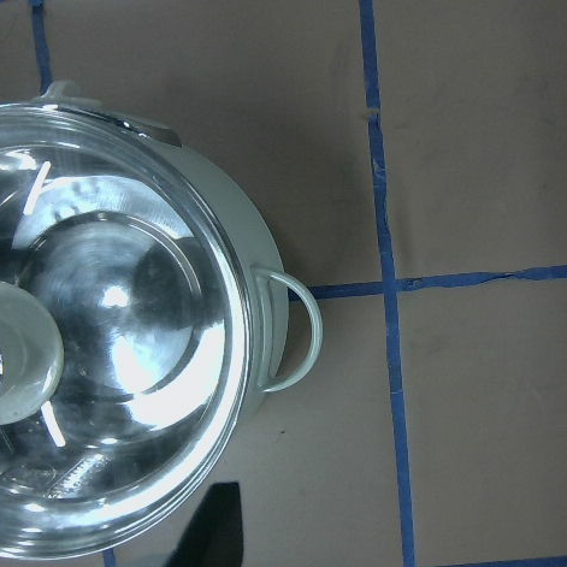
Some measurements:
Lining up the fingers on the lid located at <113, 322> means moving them 0.192 metres to the left and 0.008 metres up.
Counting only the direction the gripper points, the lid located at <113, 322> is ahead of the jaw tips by 0.239 metres.
